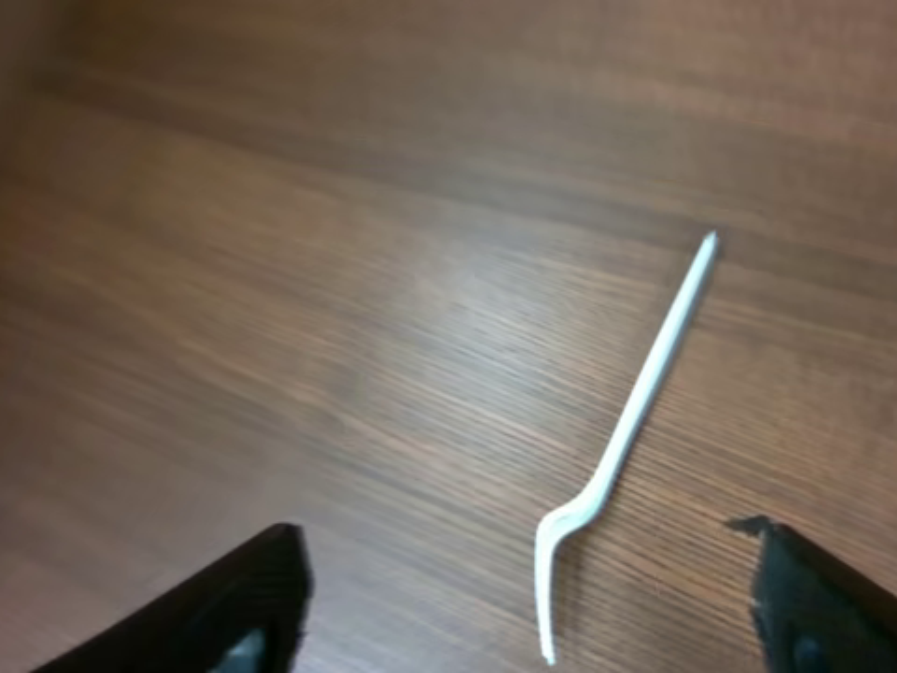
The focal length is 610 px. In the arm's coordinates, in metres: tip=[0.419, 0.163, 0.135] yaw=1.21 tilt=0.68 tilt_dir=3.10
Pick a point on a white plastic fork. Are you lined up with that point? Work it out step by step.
White plastic fork: at (574, 515)
Going straight down, the gripper lands at: (622, 494)
Error right in the picture: about -0.018 m
Error up in the picture: about -0.008 m
Picture right, in the arm's axes = (cos(yaw), sin(yaw)) = (cos(1.21), sin(1.21)) = (0.353, 0.936)
Picture up, in the arm's axes = (-sin(yaw), cos(yaw)) = (-0.936, 0.353)
Move = error right * picture right + error up * picture up = -0.018 * (0.353, 0.936) + (-0.008) * (-0.936, 0.353) = (0.001, -0.020) m
New position = tip + move = (0.419, 0.163) + (0.001, -0.020) = (0.420, 0.143) m
Distance to move = sqrt(0.001^2 + (-0.020)^2) = 0.02002 m
Lined up (within 0.02 m)? 0.02002 >= 0.02, so no
